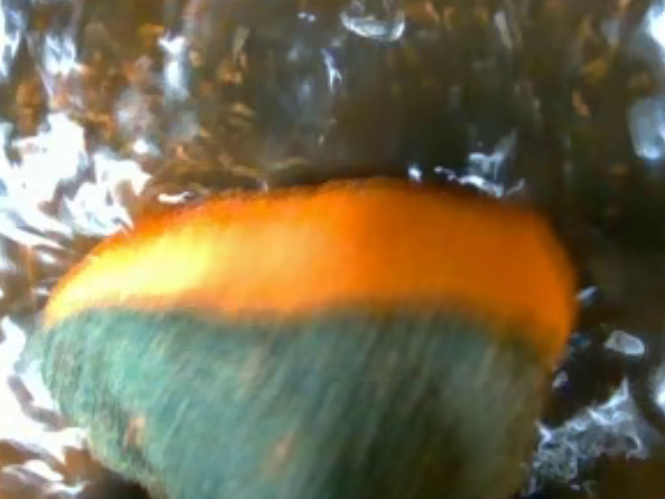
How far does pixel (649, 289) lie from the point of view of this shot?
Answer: 8.8 cm
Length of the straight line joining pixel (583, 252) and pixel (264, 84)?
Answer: 4.1 cm
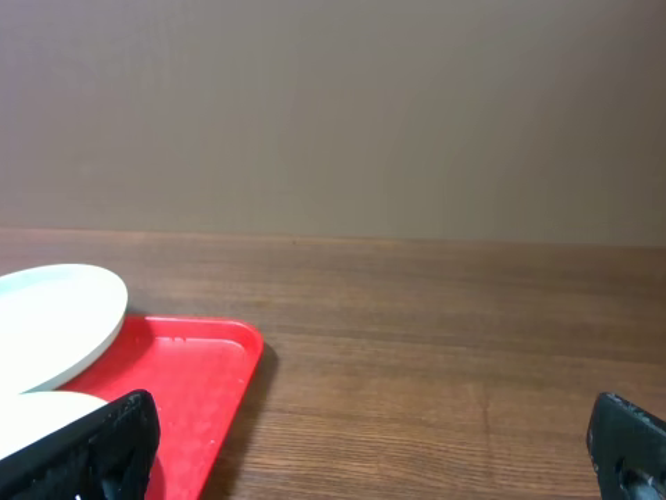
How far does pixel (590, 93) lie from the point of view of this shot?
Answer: 49.0 cm
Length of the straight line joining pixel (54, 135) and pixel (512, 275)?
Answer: 62.9 cm
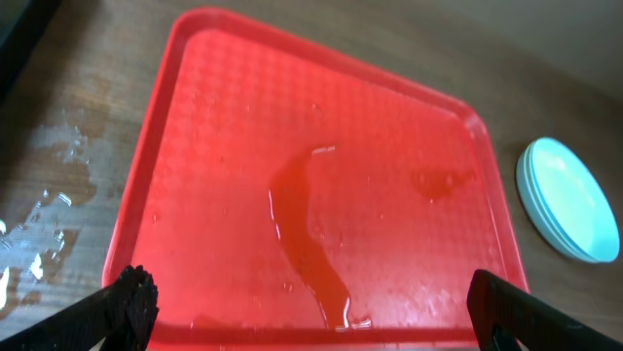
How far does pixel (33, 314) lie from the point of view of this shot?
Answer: 18.1 cm
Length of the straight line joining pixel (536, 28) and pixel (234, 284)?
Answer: 70.5 cm
